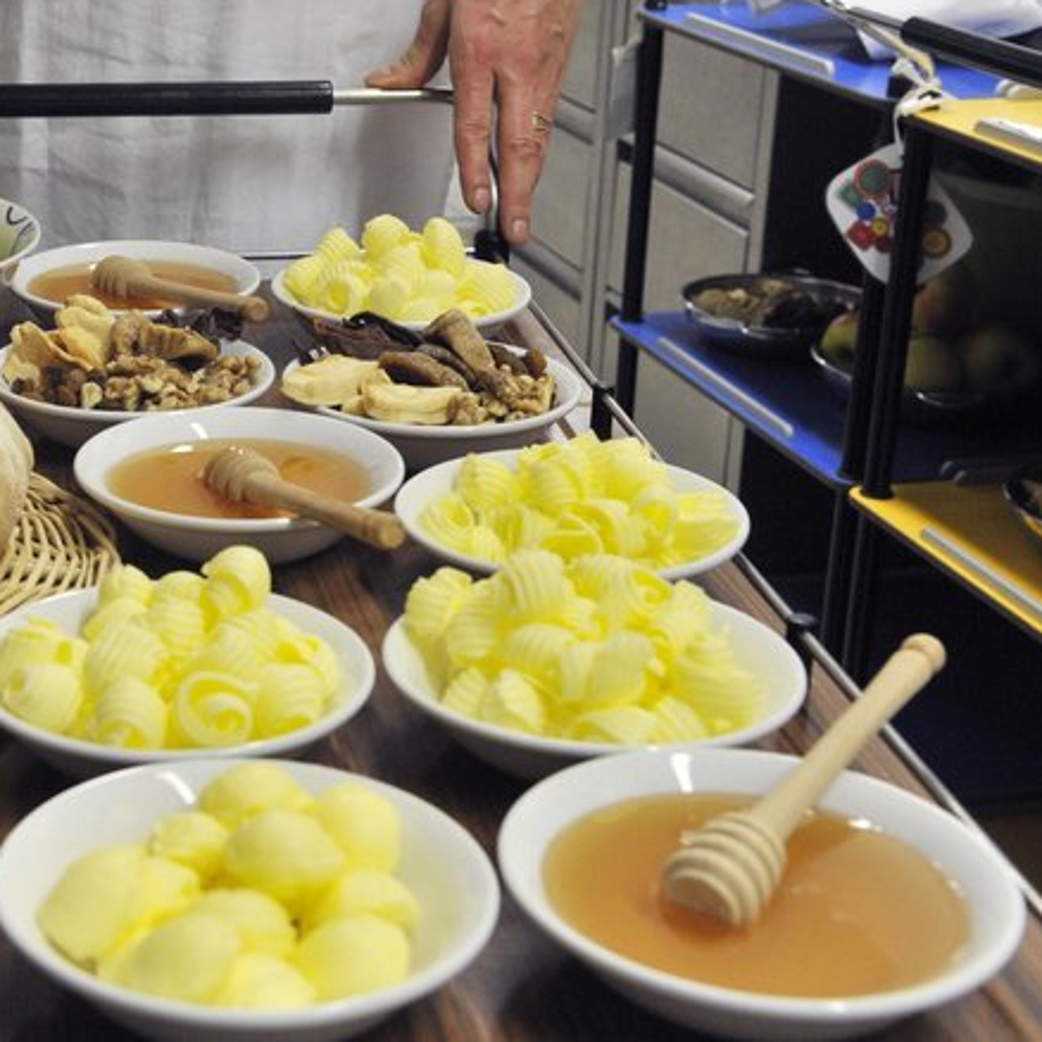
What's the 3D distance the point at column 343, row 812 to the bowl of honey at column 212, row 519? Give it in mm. Around 286 millimetres.
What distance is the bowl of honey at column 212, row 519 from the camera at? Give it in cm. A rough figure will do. Around 131 centimetres.
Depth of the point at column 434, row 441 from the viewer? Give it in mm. Around 1447 millimetres.
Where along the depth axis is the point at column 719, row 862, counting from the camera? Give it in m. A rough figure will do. Around 1.03 metres.
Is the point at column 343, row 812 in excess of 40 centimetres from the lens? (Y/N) Y.
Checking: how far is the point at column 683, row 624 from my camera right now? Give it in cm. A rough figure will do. Around 116 centimetres.
